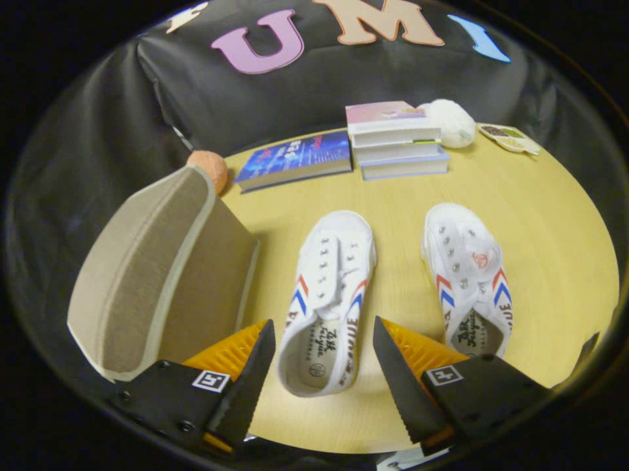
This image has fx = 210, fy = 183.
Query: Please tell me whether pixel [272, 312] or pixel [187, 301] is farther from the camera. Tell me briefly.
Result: Pixel [272, 312] is farther.
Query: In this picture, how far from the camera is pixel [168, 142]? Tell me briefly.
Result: Pixel [168, 142] sits about 24.7 inches away.
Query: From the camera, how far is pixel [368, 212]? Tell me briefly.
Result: Depth: 12.6 inches.
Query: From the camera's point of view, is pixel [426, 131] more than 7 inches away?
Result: Yep.
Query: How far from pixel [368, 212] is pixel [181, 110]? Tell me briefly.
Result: Somewhere around 33.6 inches.
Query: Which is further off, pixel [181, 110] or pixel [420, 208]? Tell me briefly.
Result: Pixel [181, 110] is further away.
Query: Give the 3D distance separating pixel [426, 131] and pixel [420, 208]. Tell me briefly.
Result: Roughly 6.6 inches in a straight line.
